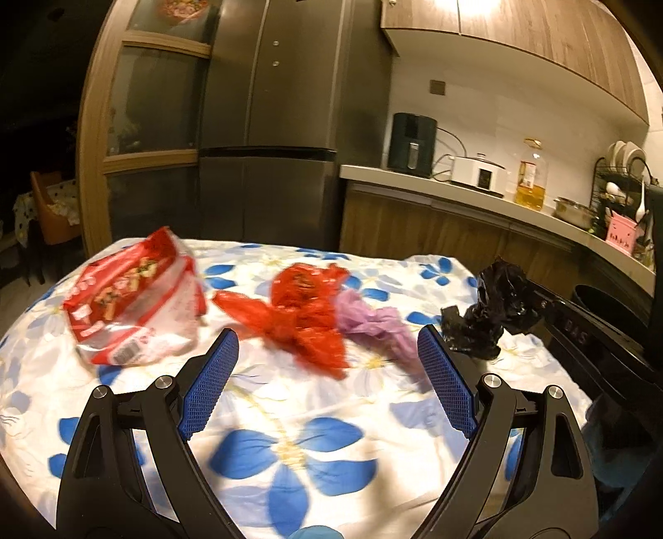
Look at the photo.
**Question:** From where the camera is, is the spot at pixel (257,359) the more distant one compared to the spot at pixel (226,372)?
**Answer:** yes

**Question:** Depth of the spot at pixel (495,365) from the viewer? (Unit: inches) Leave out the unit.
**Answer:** 8

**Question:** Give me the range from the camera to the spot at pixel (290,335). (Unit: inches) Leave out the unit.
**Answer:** 8

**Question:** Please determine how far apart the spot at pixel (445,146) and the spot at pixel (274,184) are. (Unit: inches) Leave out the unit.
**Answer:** 36

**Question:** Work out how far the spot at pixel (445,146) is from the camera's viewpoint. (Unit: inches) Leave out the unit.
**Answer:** 45

